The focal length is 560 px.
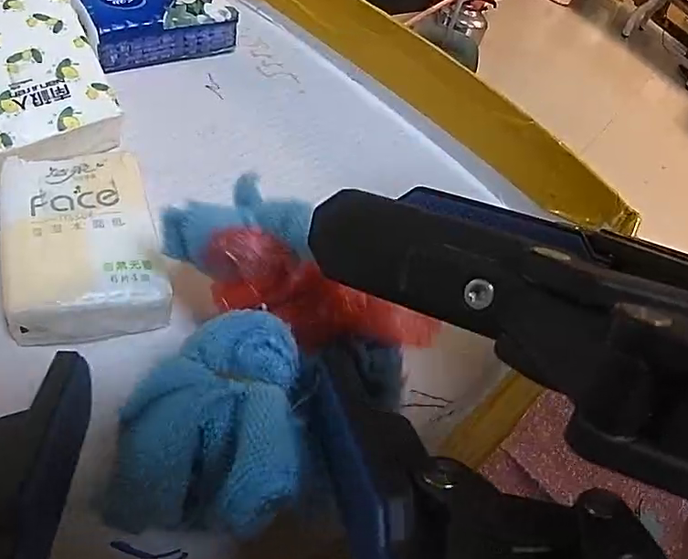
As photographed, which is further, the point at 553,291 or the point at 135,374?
the point at 135,374

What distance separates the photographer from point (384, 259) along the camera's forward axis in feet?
0.34

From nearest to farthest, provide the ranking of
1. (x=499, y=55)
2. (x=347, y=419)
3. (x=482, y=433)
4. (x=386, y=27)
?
1. (x=347, y=419)
2. (x=482, y=433)
3. (x=386, y=27)
4. (x=499, y=55)

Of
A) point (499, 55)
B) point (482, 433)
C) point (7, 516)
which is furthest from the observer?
point (499, 55)

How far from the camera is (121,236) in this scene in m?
0.15

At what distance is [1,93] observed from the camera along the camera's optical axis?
0.16 metres

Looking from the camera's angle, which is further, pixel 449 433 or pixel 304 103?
pixel 304 103

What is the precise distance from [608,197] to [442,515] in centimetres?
17.4

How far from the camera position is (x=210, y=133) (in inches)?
8.70

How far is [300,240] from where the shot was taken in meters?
0.14

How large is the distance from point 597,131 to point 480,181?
2.13m

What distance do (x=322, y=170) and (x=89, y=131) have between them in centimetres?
9.5

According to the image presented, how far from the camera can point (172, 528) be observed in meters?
0.13

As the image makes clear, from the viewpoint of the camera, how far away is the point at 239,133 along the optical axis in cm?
22.6

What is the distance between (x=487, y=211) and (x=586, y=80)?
104.88 inches

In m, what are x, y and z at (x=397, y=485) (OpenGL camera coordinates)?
(0.009, -0.031, -0.081)

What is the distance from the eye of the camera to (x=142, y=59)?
233mm

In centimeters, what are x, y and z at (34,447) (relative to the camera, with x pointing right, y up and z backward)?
(-4.9, -2.9, -8.0)

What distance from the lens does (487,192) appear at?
250 mm

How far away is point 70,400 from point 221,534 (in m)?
0.06

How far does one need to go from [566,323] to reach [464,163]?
18.5 cm

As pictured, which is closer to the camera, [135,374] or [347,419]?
[347,419]

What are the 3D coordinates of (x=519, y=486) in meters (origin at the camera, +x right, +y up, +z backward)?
(0.059, -0.066, -0.166)
